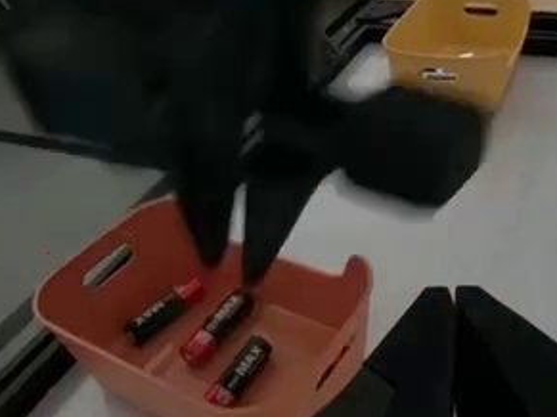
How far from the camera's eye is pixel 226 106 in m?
0.211

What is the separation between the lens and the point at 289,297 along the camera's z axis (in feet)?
1.144

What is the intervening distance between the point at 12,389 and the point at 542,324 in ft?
0.916

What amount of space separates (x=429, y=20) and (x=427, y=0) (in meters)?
0.018

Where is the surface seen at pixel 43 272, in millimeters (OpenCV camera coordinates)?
(-634, 177, 1848)

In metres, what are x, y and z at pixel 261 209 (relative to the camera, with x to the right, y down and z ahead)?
(-0.005, 0.000, 0.242)

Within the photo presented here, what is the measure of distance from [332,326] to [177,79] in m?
0.193

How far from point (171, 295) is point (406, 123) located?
213mm

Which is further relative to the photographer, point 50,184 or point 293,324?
point 50,184

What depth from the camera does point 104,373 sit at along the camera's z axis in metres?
0.307

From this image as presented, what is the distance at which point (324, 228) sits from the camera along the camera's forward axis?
419 mm

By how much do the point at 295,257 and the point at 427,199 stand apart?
0.218 meters

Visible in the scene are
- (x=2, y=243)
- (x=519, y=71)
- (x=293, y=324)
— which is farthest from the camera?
(x=2, y=243)

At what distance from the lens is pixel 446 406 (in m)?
0.063

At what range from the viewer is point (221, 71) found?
0.202 m

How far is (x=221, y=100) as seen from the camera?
8.11 inches

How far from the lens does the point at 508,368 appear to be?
70mm

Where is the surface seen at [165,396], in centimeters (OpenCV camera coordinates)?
(-4.6, 7.9, 27.1)

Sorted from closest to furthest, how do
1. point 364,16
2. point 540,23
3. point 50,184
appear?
point 540,23 → point 364,16 → point 50,184

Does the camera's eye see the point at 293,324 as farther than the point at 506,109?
No

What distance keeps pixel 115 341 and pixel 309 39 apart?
218mm

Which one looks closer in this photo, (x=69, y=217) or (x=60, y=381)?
(x=60, y=381)

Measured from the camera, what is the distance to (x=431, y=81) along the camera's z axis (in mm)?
488
